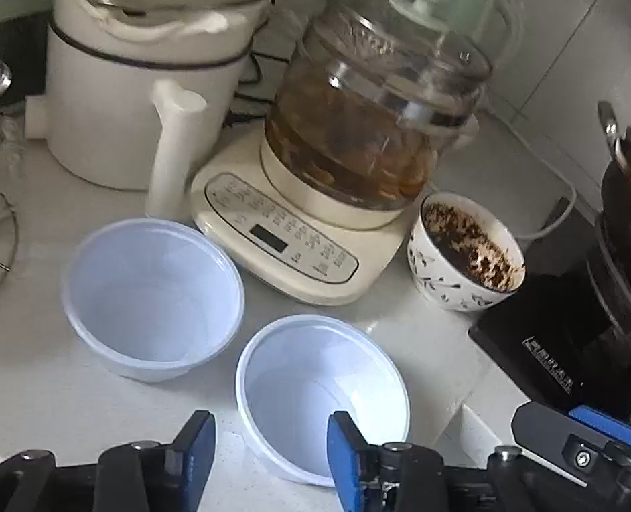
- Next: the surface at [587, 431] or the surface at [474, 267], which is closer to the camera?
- the surface at [587, 431]
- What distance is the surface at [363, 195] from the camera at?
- approx. 16 inches
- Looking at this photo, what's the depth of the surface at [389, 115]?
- approx. 14 inches
